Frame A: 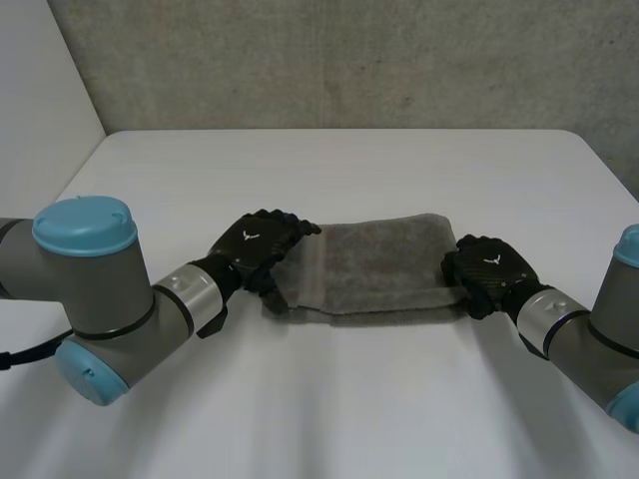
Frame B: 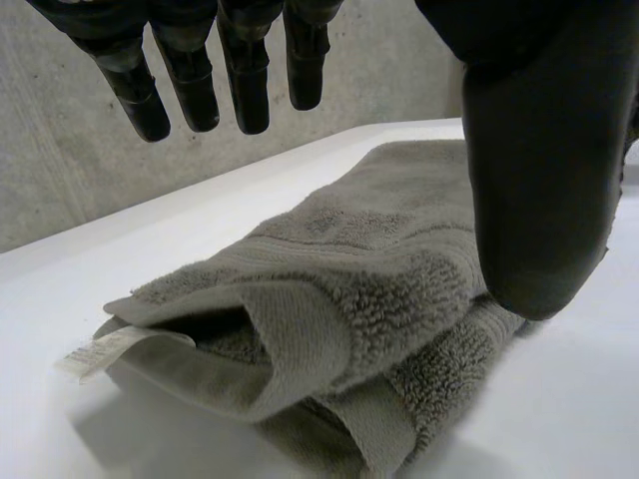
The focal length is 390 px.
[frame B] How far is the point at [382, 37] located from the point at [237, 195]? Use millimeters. 665
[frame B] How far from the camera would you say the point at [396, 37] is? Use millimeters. 1024
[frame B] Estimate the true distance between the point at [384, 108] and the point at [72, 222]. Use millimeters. 776
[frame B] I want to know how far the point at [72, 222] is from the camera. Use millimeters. 569
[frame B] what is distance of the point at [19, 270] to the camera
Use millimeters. 451
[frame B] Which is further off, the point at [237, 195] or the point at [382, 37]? point at [382, 37]
